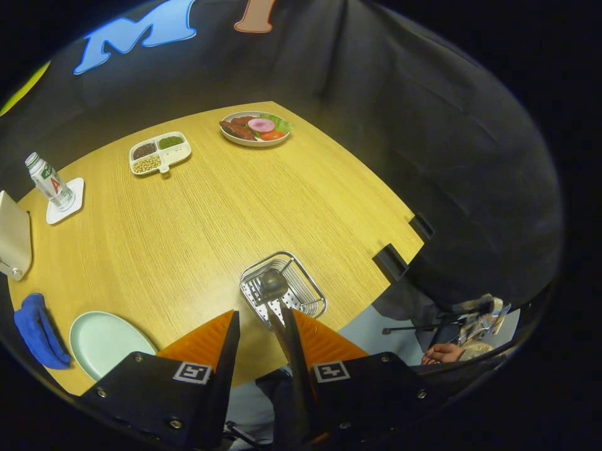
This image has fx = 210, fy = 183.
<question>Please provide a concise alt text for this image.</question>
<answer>A gripper with orange fingers faces a wooden table set with food, dishes, a bottle and a wire basket.</answer>
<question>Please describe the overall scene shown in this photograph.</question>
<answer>A fisheye view shows a light wooden table against a dark fabric backdrop, with black and orange gripper fingers in the foreground. On the table are a plate of food, a white divided dish, a bottle on a white coaster, a pale green plate, a blue cloth and a metal wire basket. Part of a person's hand is visible beyond the table at the lower right.</answer>
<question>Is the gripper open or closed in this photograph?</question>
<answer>The gripper is open.</answer>
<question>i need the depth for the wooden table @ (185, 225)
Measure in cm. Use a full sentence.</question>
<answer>Seen from the camera, the wooden table @ (185, 225) lies at a depth of 32.4 cm.</answer>
